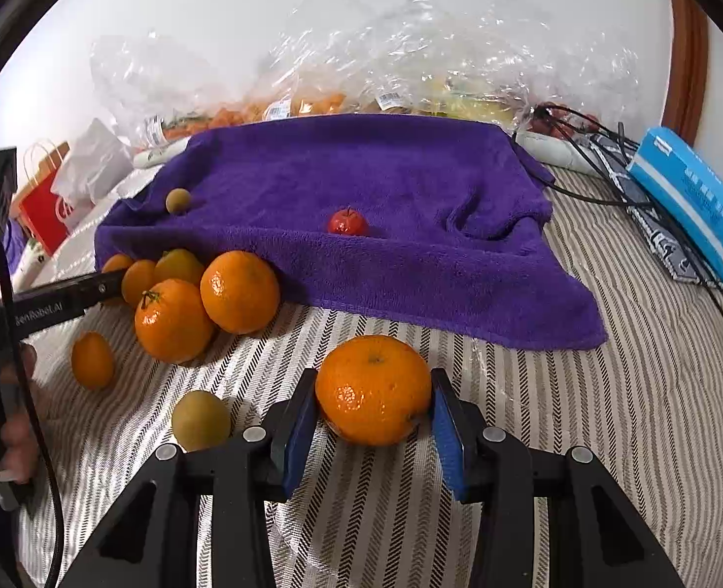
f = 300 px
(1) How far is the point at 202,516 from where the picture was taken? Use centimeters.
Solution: about 8.9 centimeters
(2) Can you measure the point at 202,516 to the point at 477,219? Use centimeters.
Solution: about 22.0 centimeters
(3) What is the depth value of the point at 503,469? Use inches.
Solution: about 2.4 inches
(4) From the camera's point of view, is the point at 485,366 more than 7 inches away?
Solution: no
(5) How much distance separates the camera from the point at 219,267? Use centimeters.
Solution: about 13.4 centimeters
